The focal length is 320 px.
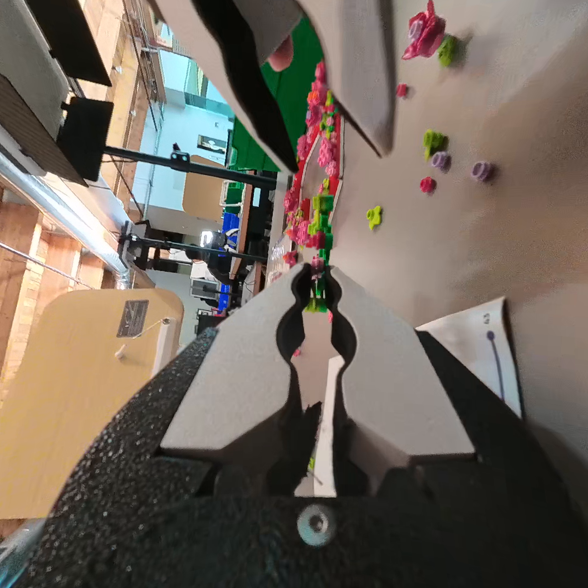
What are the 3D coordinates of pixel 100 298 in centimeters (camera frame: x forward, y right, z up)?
(59.3, -33.7, -1.0)

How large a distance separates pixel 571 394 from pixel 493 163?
8.7 cm

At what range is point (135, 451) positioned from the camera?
2.54 inches

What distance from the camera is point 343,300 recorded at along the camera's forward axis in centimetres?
10.8

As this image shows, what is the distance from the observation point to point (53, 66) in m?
0.607

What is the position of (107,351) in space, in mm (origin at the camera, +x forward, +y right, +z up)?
(541, -298, -94)

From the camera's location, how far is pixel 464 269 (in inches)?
5.02

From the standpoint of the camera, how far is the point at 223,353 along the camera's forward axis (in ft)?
0.288

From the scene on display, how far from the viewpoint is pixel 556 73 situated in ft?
0.328

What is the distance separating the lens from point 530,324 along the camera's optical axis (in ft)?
0.314

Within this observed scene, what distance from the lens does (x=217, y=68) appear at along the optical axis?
0.383 ft

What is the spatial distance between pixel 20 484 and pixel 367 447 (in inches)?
22.82

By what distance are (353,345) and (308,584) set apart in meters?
0.056

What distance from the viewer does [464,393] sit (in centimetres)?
7.3

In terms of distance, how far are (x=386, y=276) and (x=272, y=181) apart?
23.68 inches

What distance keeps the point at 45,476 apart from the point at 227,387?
0.538m

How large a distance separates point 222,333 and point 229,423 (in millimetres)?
32

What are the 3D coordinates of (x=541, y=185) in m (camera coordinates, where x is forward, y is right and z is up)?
(0.099, 0.080, 0.035)
